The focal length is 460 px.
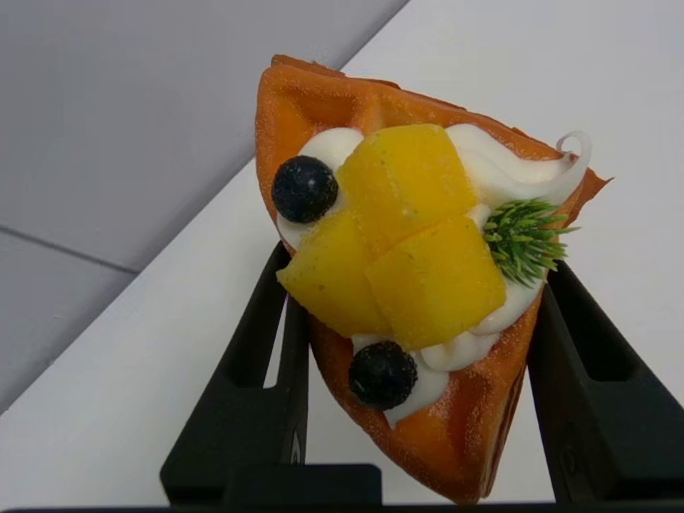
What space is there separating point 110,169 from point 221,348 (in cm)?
11.7

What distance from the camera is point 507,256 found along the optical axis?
0.298 ft

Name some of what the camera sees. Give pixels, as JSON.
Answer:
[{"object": "triangle bread", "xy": [409, 257]}]

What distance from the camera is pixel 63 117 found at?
0.228 meters

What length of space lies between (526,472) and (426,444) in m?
0.137

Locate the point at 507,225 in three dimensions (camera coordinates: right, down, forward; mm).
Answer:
(34, -6, 91)

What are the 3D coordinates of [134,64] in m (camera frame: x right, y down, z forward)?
(-0.100, -0.093, 0.233)

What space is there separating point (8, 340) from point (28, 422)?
5.8 cm

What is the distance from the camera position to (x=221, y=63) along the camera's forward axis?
0.861 ft

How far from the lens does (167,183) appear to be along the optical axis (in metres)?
0.292

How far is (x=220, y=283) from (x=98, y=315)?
95mm

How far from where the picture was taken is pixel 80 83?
0.732ft

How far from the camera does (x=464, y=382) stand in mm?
98

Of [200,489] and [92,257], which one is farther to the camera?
[92,257]

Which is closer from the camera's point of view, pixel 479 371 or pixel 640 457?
pixel 640 457

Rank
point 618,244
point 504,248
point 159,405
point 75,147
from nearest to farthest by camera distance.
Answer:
point 504,248 < point 618,244 < point 75,147 < point 159,405

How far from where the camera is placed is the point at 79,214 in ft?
0.875

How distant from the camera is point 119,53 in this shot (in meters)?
0.225
